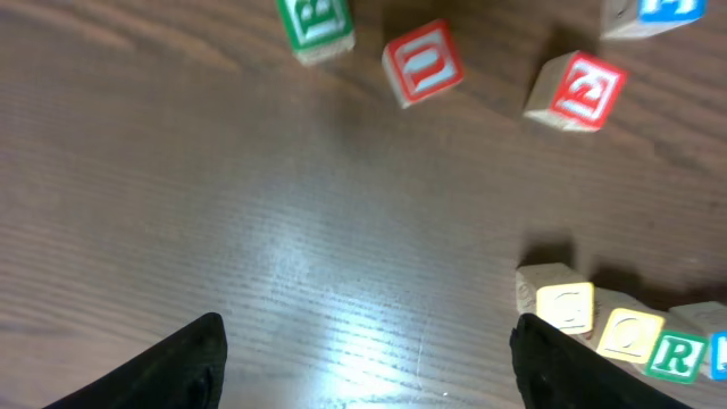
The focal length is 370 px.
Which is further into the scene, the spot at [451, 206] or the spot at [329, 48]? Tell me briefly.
The farther one is the spot at [451, 206].
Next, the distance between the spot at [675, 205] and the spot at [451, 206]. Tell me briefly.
Roughly 135 mm in a straight line.
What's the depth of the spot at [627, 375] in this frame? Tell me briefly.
It's roughly 63 mm from the lens.
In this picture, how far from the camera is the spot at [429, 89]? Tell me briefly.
The camera is 178 mm from the spot at [429, 89].
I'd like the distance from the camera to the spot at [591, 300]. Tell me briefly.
Looks like 199 mm.
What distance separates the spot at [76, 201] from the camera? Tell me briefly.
I'd say 219 mm.
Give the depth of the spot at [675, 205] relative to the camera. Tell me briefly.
Depth: 220 mm.
